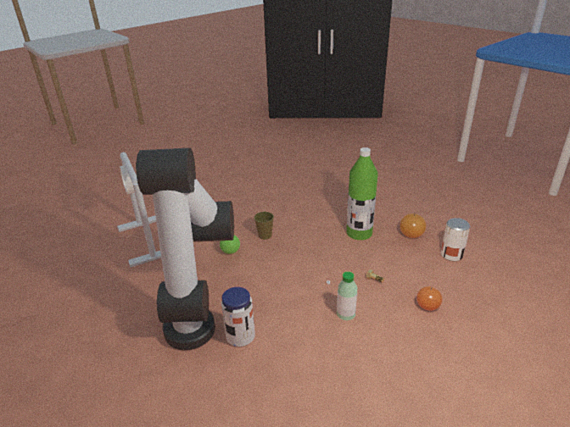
**Question:** Would you say the cup located at (264, 224) or the spot at (564, 392) is farther from the camera?
**Answer:** the cup located at (264, 224)

**Question:** Which has the larger depth value, the spot at (235, 297) or the bottle located at (361, 197)?
**Answer:** the bottle located at (361, 197)

**Question:** Report the depth value at the spot at (131, 264). Report lengths in meters.
**Answer:** around 1.4 m

**Question:** In this picture, how far from the camera is the can located at (455, 239) in meters?
**Answer:** around 1.4 m

**Question:** how far away is the spot at (293, 93) from the camera in this shot
Report lengths in meters.
**Answer:** around 2.4 m

**Question:** For my depth test, please say which of the spot at (416, 201) and the spot at (13, 344) is the farther object.
**Answer:** the spot at (416, 201)

**Question:** how far the spot at (153, 252) from the cup located at (264, 224)
Report lengths in meters.
**Answer:** around 0.4 m

**Question:** Would the spot at (153, 252) be more than 0.61 m from the camera in this shot?
**Answer:** yep

